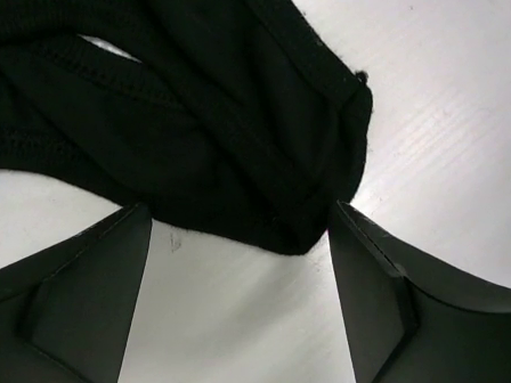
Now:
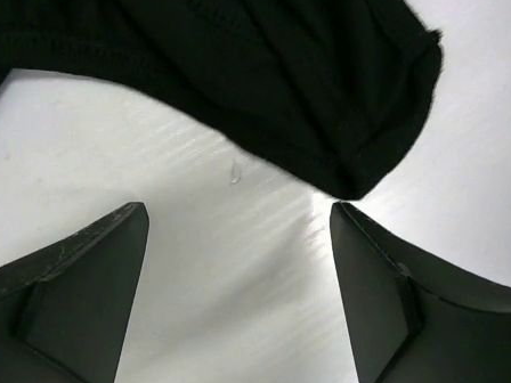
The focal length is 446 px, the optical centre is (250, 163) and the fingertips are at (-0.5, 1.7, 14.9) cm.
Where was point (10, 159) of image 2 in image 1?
out of view
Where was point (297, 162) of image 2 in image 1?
[234, 227]
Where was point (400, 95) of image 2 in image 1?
[334, 142]
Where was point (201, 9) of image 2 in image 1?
[115, 85]
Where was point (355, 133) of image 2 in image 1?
[291, 189]
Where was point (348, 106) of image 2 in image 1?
[280, 162]
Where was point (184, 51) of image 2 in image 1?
[99, 133]
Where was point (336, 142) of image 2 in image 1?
[274, 201]
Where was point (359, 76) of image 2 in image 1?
[286, 132]
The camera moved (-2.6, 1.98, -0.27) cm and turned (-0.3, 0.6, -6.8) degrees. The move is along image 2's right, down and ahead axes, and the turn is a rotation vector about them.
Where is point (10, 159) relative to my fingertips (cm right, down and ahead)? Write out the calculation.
In image 1: out of view, so can't triangulate
Depth ~ 14.3 cm
Right of the camera = (x - centre x) * depth / focal length = (10 - 250) * 14.3 / 446 = -7.7 cm
Down from the camera = (y - centre y) * depth / focal length = (159 - 163) * 14.3 / 446 = -0.1 cm
From the fingertips = (right, down, depth) - fingertips = (-7.7, -0.1, 14.3) - (-0.5, 1.7, 14.9) = (-7.2, -1.8, -0.6) cm
Between the fingers? no
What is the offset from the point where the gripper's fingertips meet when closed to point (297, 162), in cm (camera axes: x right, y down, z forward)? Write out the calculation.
In image 1: (234, 227)
Lens distortion: small
Corrected for the turn = (234, 227) rotated by (0.3, -0.6, 6.8) degrees = (222, 222)
Parallax in x = 222 - 297 = -75 px
Pixels from centre = 222 - 250 = -28 px
Depth = (focal length * move right - pixels from centre * move ahead) / parallax = (446 * (-2.6) - (-28) * (-0.27)) / (-75) = (-1159.6 - 7.56) / (-75) = -1167.16 / (-75) = 15.6 cm
Right of the camera = (x - centre x) * depth / focal length = (297 - 250) * 15.6 / 446 = 1.6 cm
Down from the camera = (y - centre y) * depth / focal length = (162 - 163) * 15.6 / 446 = 0.0 cm
From the fingertips = (right, down, depth) - fingertips = (1.6, 0.0, 15.6) - (-0.5, 1.7, 14.9) = (2.1, -1.7, 0.7) cm
Between the fingers? no
